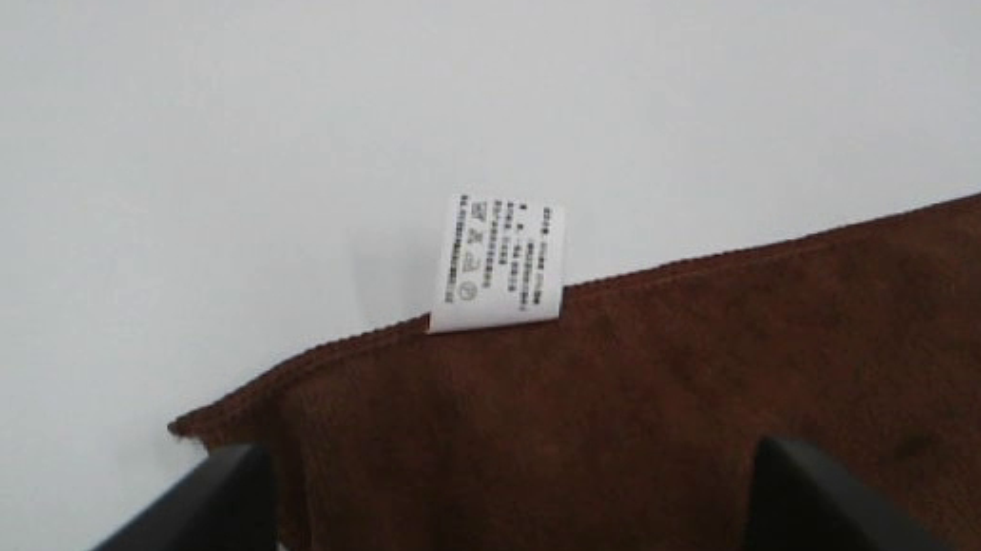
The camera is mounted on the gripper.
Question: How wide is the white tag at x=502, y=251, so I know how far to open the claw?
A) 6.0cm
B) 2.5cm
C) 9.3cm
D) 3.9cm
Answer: B

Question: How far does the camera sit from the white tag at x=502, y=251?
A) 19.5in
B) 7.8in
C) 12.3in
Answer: B

